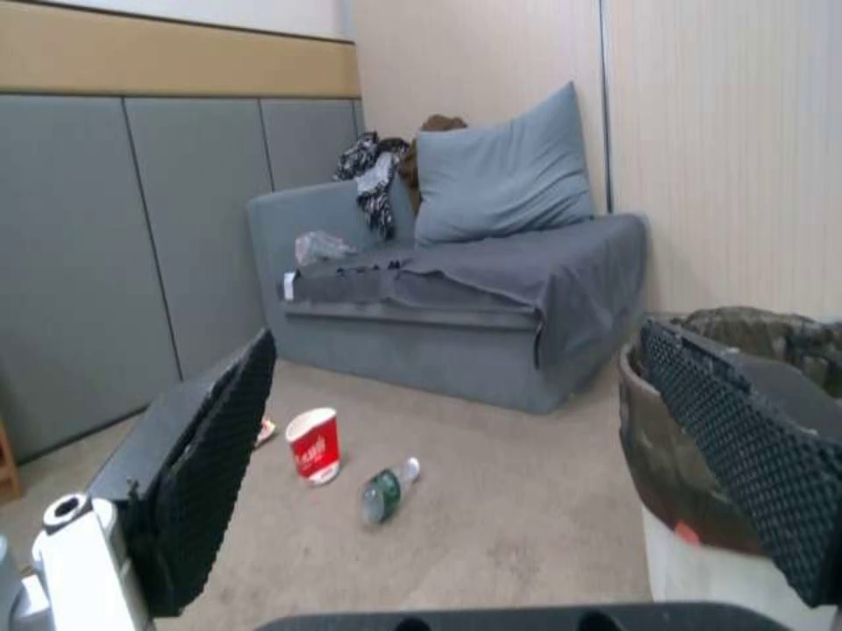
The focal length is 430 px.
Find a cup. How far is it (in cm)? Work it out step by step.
Pixel: (314, 445)
Edges: (291, 449), (339, 444)
Size in pixels = √((339 − 291)² + (449 − 444)²) = 48 px
True size ≈ 10.0 cm
Depth = focal length × true size ÷ size in pixels = 430 × 10.0 ÷ 48 = 89.6 cm
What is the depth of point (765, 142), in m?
1.253
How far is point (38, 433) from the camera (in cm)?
139.1
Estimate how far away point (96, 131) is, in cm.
147.0
